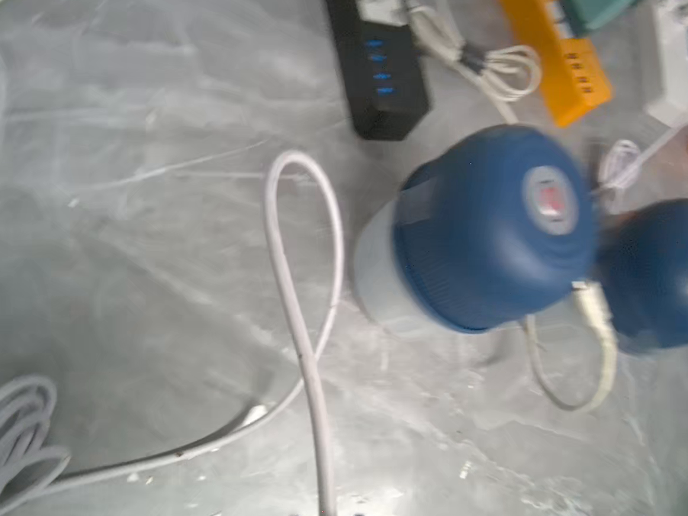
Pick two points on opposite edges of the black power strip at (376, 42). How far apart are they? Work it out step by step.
True size ≈ 5.3 cm
Edges: (336, 52), (412, 35)
Size in the image = √((412 − 336)² + (52 − 35)²) = 78 px
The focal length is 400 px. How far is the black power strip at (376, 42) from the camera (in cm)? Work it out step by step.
Depth = focal length × true size ÷ size in the image = 400 × 5.3 ÷ 78 = 27.2 cm
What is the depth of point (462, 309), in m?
0.191
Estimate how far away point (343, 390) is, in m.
0.239
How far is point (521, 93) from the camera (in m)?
0.358
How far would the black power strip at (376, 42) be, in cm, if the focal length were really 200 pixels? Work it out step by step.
Depth = focal length × true size ÷ size in the image = 200 × 5.3 ÷ 78 = 13.6 cm
